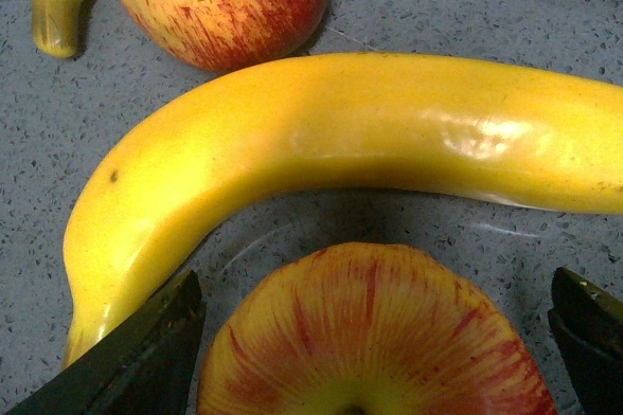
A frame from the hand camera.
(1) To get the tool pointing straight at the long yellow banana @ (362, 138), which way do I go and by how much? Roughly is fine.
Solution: 0.00 meters left and 0.02 meters up, then it's aligned.
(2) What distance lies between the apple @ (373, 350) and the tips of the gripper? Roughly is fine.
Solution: Close to 0.03 meters.
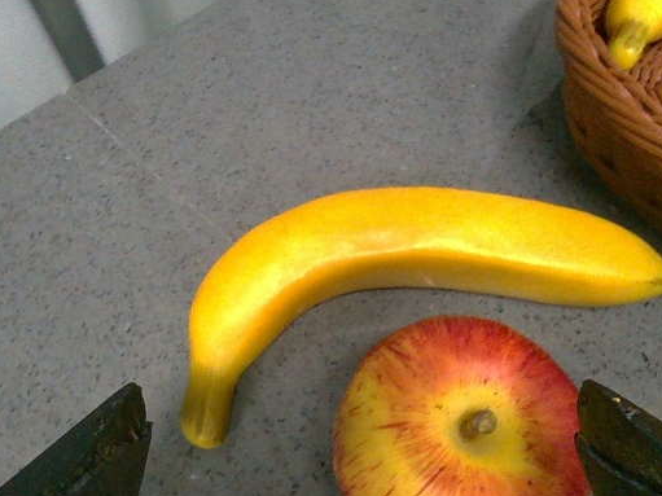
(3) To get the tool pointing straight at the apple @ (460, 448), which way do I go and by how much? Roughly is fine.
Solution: 0.03 meters right and 0.03 meters down, then it's aligned.
